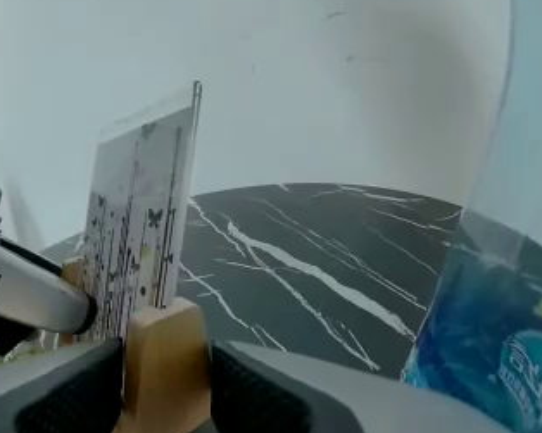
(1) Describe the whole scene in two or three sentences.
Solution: A gripper with dark pads is at a wooden block, next to an upright clear-edged panel decorated with butterflies and thin stems. Beyond it is a dark surface with white marble-like veins and a curved edge, against a plain pale background. A see-through container with blue contents is partly visible on the right, and a pale rounded object with a dark band pokes in from the left.
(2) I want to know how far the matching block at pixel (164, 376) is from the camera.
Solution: Around 8.9 centimeters.
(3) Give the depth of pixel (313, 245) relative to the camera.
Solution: 31.9 centimeters or so.
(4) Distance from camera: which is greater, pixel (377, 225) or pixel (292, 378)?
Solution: Pixel (377, 225) is further away.
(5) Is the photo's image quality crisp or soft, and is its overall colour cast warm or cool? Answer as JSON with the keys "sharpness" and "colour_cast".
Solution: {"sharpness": "soft", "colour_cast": "cool"}
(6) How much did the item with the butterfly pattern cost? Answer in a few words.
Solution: Can't tell from the photo.
